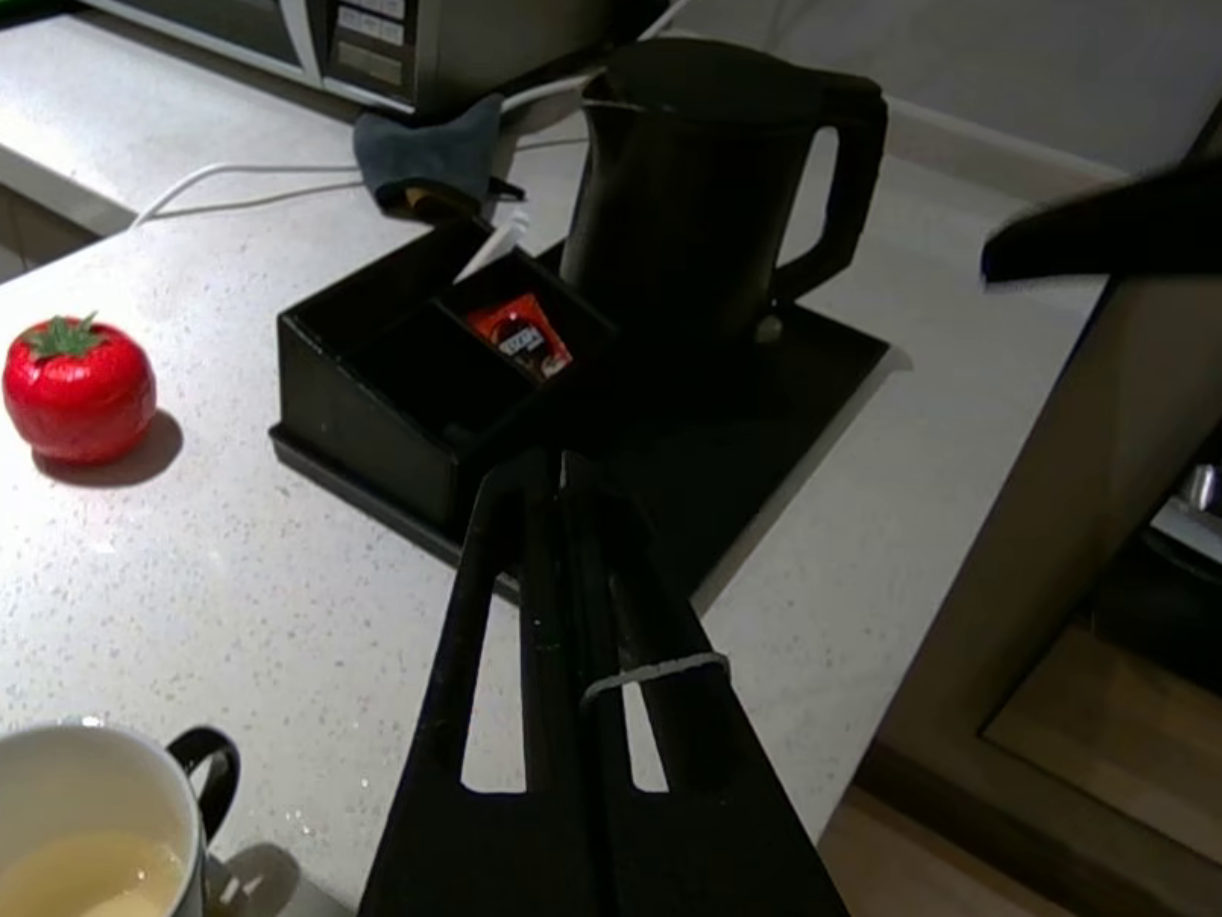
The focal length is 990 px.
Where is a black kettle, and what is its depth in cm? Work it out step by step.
Pixel: (706, 113)
Opposite edges: (704, 342), (742, 47)
Apparent size = √((742 − 704)² + (342 − 47)²) = 297 px
True size ≈ 16.1 cm
Distance = focal length × true size ÷ apparent size = 990 × 16.1 ÷ 297 = 53.7 cm
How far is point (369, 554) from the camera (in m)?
0.514
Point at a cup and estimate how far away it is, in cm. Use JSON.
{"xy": [38, 872], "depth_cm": 33.7}
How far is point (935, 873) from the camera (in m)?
1.322
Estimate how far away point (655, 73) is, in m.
0.520
